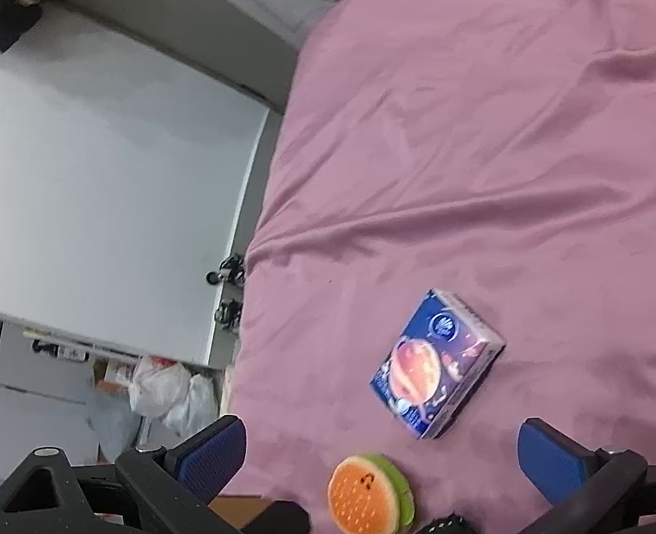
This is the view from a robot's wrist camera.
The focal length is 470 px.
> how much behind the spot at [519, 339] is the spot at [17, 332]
1.631 m
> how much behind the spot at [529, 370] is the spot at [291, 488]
0.119 m
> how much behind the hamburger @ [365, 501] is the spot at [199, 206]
1.120 m
